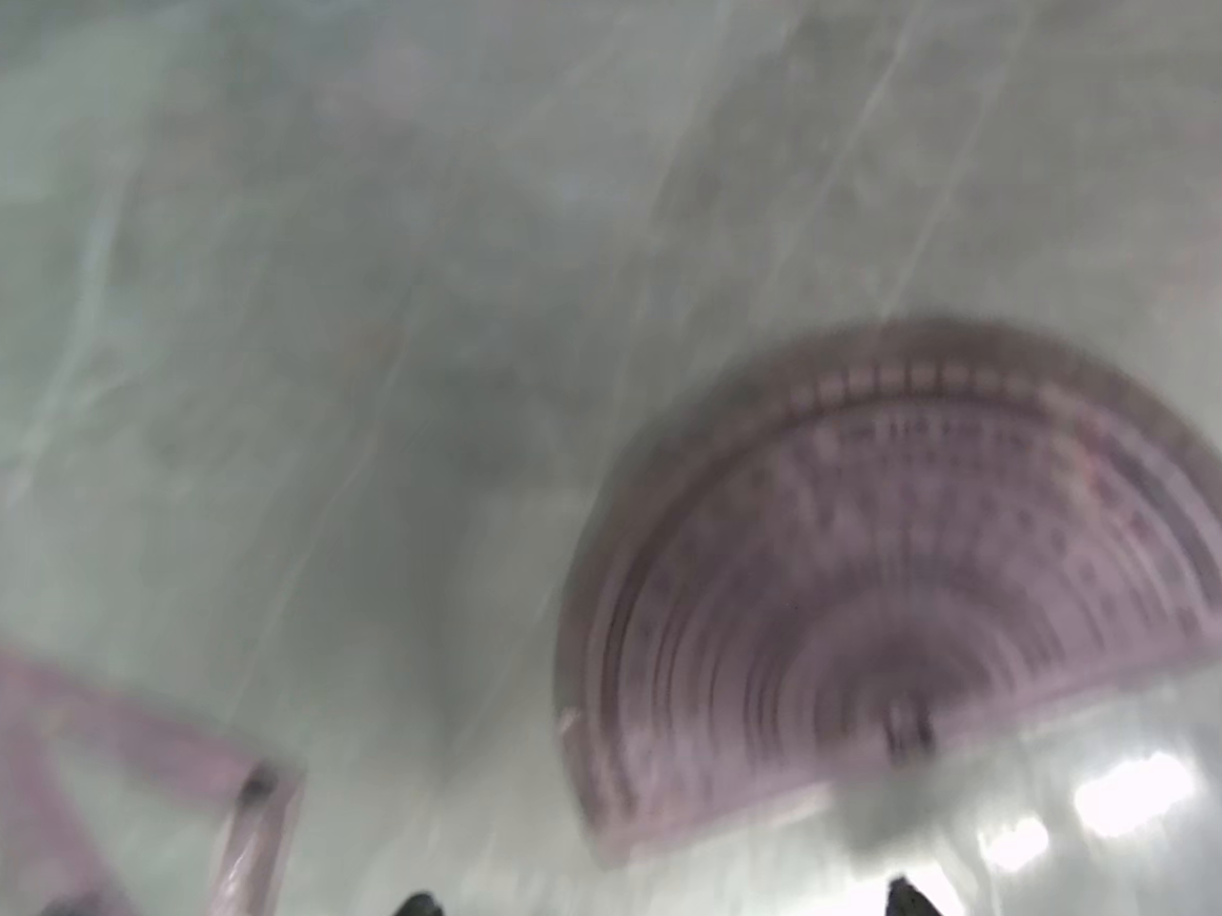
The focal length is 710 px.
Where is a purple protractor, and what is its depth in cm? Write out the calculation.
Location: (924, 534)
Endpoints: (557, 651), (1197, 436)
Size in pixels = sqrt((1197 - 557)^2 + (651 - 436)^2) = 675 px
True size ≈ 9.4 cm
Depth = focal length * true size / size in pixels = 710 * 9.4 / 675 = 9.9 cm
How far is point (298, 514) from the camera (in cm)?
11.2
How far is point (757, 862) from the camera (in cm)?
11.3
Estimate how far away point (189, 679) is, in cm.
12.0
